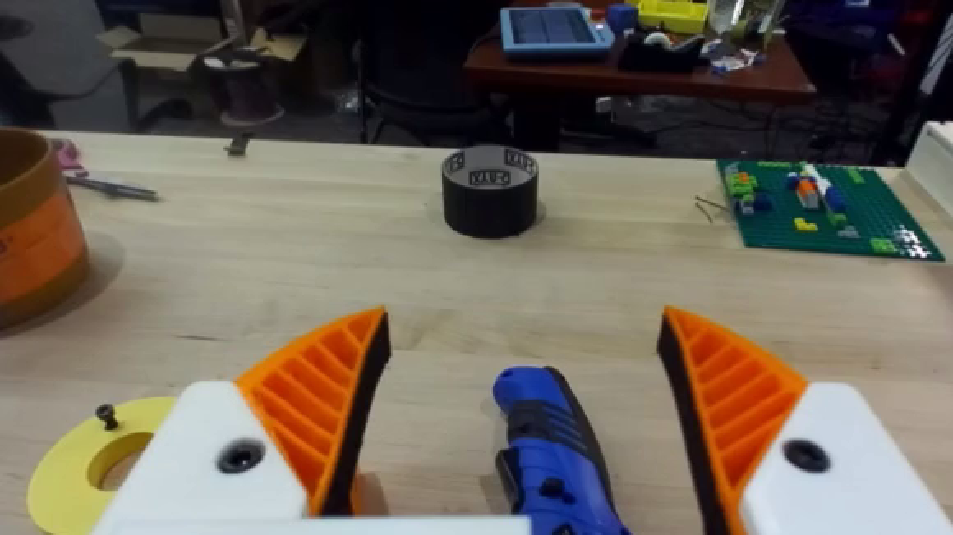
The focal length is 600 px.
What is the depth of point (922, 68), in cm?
230.8
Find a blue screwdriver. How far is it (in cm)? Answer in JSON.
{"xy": [547, 476], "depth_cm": 29.1}
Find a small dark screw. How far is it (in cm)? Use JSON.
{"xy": [107, 417], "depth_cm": 32.8}
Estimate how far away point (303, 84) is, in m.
3.31
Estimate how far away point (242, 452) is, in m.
0.12
